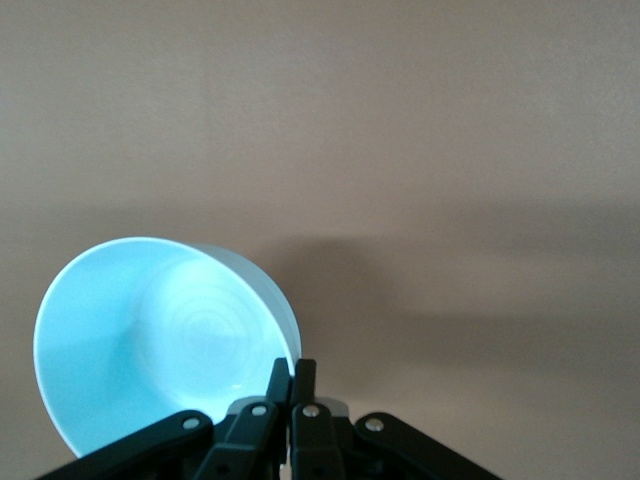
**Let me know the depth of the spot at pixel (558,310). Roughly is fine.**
About 24cm

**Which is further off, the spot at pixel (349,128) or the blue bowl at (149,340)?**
The spot at pixel (349,128)

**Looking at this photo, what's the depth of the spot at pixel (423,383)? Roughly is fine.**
About 27cm

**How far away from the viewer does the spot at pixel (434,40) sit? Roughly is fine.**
About 22cm

